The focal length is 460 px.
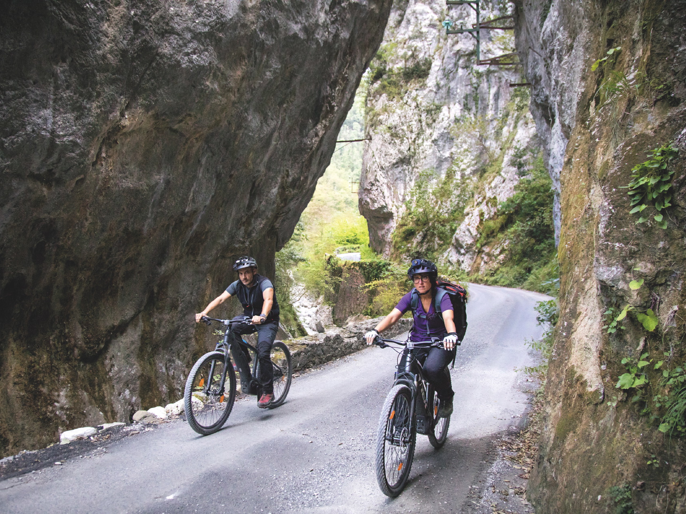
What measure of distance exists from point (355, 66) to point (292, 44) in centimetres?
396

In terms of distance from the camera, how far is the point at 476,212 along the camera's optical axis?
35.5 meters

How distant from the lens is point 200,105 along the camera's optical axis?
25.7 ft

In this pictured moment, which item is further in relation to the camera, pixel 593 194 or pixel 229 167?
pixel 229 167

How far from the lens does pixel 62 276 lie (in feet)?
22.9

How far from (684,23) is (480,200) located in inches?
1338

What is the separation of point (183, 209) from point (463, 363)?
6.33 metres

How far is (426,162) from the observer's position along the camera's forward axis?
1650 inches

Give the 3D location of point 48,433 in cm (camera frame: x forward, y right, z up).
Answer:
(648, -424, -254)

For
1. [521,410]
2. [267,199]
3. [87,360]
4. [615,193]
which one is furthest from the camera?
[267,199]

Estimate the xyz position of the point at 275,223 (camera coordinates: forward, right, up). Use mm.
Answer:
(13463, -1990, 1004)

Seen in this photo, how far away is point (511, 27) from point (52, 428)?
78.4 feet

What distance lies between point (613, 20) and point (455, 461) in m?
5.34

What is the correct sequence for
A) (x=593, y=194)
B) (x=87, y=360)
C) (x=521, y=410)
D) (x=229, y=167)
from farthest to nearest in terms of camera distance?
(x=229, y=167) > (x=87, y=360) > (x=521, y=410) > (x=593, y=194)

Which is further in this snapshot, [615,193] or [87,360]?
[87,360]

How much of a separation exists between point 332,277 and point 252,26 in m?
16.5

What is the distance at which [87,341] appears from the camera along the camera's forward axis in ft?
24.9

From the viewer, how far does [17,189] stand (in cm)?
558

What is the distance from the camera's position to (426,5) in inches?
1784

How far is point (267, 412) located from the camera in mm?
6195

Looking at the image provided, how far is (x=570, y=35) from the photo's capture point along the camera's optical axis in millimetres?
11273

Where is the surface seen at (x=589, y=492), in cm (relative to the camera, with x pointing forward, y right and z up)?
(303, 161, -154)

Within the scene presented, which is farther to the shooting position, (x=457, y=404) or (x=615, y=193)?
(x=457, y=404)
